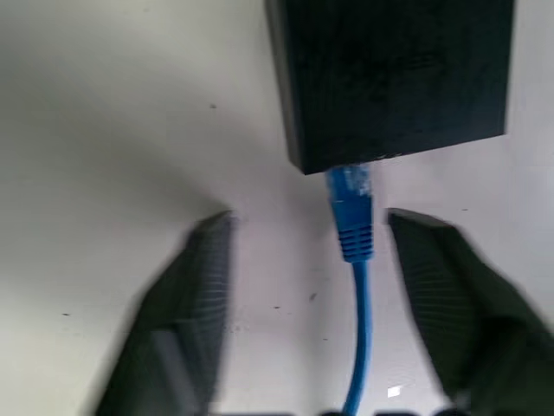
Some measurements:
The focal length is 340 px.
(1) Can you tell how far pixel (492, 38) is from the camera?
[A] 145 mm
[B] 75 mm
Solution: [B] 75 mm
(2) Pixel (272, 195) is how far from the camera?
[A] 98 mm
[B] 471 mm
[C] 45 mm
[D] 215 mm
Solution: [A] 98 mm
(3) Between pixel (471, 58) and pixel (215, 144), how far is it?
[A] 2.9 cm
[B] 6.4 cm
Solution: [B] 6.4 cm
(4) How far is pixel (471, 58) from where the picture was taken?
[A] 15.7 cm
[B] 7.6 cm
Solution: [B] 7.6 cm
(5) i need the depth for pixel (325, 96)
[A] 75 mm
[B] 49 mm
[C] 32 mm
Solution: [A] 75 mm
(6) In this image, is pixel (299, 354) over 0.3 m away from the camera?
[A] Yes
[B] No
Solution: [B] No
